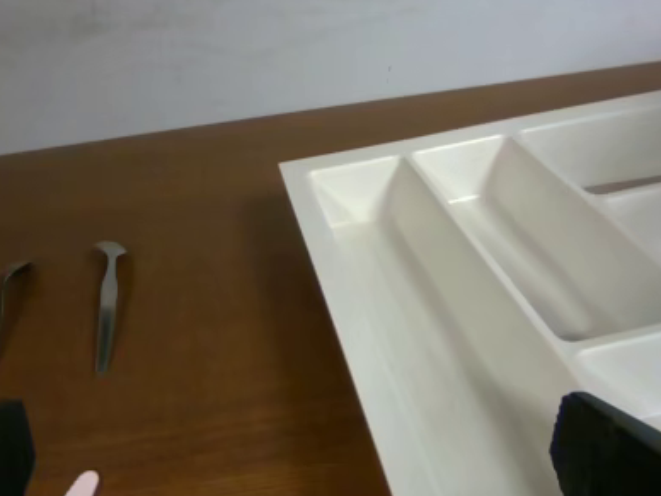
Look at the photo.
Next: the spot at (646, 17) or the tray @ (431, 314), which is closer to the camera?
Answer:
the tray @ (431, 314)
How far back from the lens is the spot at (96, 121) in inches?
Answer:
about 22.5 inches
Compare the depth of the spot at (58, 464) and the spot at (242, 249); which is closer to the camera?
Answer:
the spot at (58, 464)
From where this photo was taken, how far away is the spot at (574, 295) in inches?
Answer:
about 14.0 inches
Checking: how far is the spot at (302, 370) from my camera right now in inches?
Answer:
about 12.4 inches
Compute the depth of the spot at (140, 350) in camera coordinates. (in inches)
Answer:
about 13.2 inches
